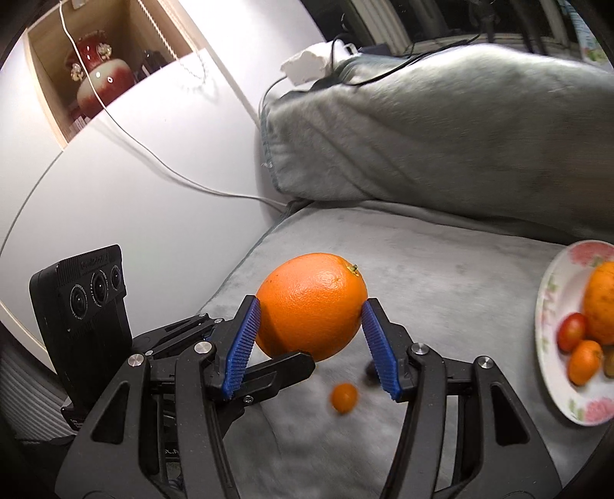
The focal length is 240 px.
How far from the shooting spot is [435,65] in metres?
0.153

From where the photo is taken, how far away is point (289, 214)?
46.8 centimetres

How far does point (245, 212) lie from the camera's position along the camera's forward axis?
440mm

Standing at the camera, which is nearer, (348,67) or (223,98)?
(348,67)

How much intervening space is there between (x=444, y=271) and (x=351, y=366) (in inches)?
5.56

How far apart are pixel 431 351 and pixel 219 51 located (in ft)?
1.678

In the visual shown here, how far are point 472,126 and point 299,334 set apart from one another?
0.725 feet

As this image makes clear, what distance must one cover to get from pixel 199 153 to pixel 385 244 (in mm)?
333

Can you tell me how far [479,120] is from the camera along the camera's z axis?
0.148 meters

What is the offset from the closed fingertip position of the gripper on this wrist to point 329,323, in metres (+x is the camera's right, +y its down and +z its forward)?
(0.009, 0.003, -0.019)

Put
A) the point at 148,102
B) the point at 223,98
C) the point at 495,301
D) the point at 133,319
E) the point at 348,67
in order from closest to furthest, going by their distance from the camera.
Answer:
the point at 495,301 < the point at 348,67 < the point at 148,102 < the point at 133,319 < the point at 223,98

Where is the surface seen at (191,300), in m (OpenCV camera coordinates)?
(-0.217, 0.107, 0.389)

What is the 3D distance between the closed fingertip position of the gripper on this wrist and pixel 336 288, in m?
0.023

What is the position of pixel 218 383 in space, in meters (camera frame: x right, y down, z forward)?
(-0.028, 0.045, 0.061)

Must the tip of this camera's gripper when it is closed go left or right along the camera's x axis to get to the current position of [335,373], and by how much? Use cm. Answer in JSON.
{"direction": "right", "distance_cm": 2.6}

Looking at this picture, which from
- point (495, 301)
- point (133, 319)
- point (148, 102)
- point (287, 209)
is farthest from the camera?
point (287, 209)

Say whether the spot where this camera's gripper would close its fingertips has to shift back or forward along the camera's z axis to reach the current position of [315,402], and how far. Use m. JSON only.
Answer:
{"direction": "forward", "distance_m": 0.063}

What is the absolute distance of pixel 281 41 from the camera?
1.255ft

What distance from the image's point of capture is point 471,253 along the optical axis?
220 millimetres

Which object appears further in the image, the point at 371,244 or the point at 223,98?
the point at 223,98

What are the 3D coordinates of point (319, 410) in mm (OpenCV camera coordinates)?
(10, 161, 184)

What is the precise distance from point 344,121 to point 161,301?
0.410 meters

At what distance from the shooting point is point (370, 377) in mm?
180

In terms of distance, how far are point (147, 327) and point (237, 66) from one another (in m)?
0.514

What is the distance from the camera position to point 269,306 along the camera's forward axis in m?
0.119

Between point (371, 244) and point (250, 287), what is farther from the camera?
point (250, 287)

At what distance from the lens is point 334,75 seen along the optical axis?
0.257 m
